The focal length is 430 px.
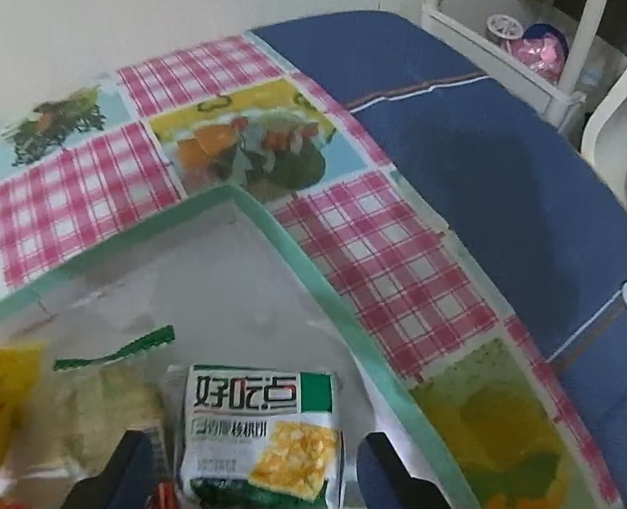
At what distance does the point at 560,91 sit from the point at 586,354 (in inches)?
11.16

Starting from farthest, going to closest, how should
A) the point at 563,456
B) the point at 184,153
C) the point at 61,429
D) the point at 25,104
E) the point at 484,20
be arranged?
the point at 484,20 > the point at 25,104 > the point at 184,153 > the point at 563,456 > the point at 61,429

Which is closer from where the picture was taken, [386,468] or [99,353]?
[386,468]

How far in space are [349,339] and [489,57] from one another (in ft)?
1.285

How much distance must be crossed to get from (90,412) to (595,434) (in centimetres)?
25.7

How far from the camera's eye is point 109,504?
7.1cm

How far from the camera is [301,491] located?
0.138m

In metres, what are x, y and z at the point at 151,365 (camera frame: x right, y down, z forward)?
(-0.070, 0.048, 0.174)

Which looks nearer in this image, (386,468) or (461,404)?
(386,468)

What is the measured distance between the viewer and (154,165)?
266 mm

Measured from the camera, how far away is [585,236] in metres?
0.265

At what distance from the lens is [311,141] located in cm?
28.7

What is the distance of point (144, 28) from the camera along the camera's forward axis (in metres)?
0.329

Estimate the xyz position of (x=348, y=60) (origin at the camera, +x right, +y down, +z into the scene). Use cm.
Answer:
(3.6, -17.5, 36.0)

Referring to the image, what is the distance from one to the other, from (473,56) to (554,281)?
30.1 centimetres

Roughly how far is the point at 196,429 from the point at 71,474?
0.066 m

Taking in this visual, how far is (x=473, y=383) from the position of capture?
0.200 metres

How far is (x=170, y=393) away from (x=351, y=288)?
4.25 inches

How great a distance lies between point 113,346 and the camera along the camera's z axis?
7.73 inches

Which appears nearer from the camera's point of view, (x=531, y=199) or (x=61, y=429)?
(x=61, y=429)

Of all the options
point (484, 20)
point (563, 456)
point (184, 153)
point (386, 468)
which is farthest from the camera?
point (484, 20)

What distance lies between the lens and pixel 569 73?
34.6 cm

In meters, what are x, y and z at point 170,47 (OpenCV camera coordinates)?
(-0.123, -0.199, 0.355)
